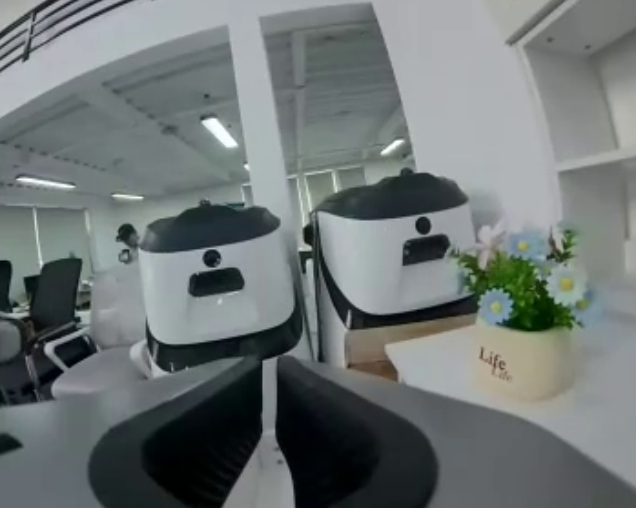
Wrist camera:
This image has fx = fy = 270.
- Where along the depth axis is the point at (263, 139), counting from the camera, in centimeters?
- ~147.1 centimeters
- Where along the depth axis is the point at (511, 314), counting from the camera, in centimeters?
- ~24.3 centimeters
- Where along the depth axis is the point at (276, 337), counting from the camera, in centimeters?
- ~85.8 centimeters
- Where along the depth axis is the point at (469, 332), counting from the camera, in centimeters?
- ~44.4 centimeters
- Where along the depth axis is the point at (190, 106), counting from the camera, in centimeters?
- ~271.8 centimeters
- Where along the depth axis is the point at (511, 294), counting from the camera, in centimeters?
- ~24.7 centimeters
